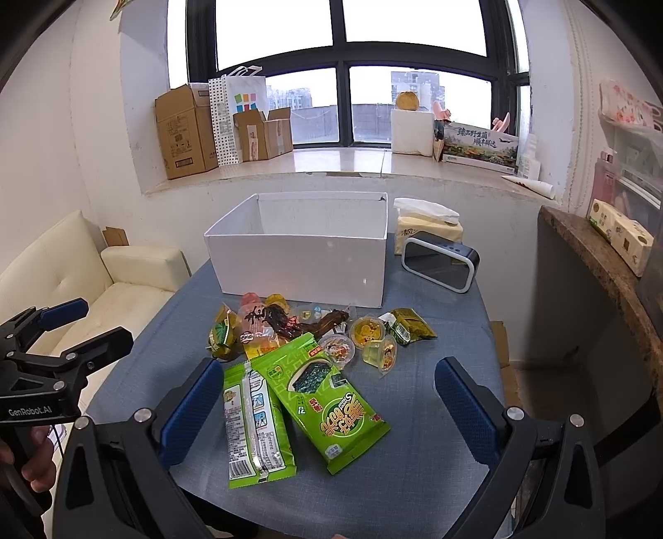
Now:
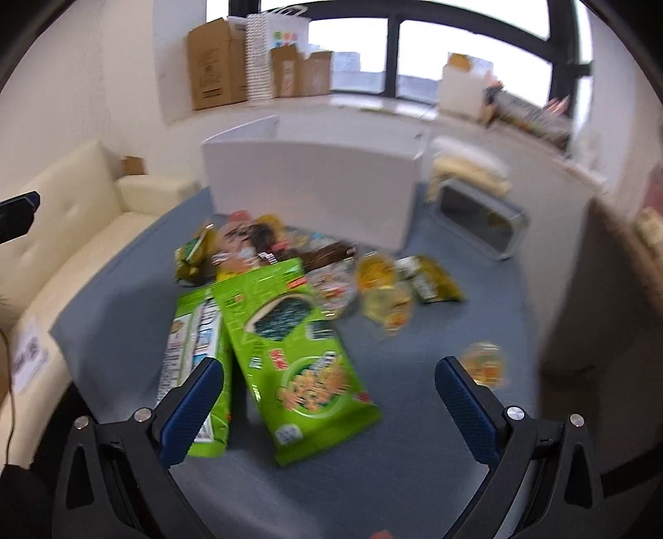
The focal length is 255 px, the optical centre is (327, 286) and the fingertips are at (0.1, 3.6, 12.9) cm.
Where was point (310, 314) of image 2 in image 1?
[330, 371]
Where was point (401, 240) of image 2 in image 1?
[381, 298]
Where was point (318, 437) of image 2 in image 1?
[352, 449]
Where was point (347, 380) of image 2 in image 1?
[362, 409]
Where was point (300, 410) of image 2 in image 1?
[337, 434]
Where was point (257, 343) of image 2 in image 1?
[299, 397]
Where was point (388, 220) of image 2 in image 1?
[366, 281]
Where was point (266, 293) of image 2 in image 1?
[296, 362]
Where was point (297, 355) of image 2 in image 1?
[327, 399]
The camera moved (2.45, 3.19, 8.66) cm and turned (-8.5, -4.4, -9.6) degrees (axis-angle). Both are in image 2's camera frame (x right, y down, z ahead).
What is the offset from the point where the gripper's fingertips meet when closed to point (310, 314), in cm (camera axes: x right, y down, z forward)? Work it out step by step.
In image 1: (330, 371)
Lens distortion: small
Without the rotation = (330, 371) rotated by (8.5, 4.4, 9.6) degrees = (338, 332)
Shift in x = 338 - 310 = 28 px
Pixels from centre = 338 - 327 = 11 px
Depth = (focal length * move right - pixels from centre * move ahead) / shift = (255 * 2.45 - 11 * 8.66) / 28 = (624.75 - 95.26) / 28 = 529.49 / 28 = 18.9 cm
Right of the camera = (x - centre x) * depth / focal length = (310 - 327) * 18.9 / 255 = -1.3 cm
Down from the camera = (y - centre y) * depth / focal length = (314 - 286) * 18.9 / 255 = 2.1 cm
Offset = (right, down, depth) - fingertips = (-1.3, 2.1, 18.9) - (0.1, 3.6, 12.9) = (-1.4, -1.5, 6.0) cm
Between the fingers? no
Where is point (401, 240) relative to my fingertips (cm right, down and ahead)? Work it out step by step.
In image 1: (381, 298)
Lens distortion: too large to triangulate
Estimated depth ≈ 27.8 cm
Right of the camera ≈ 8.5 cm
Down from the camera ≈ -5.3 cm
Offset = (right, down, depth) - fingertips = (8.5, -5.3, 27.8) - (0.1, 3.6, 12.9) = (8.4, -8.9, 14.9) cm
Between the fingers? no
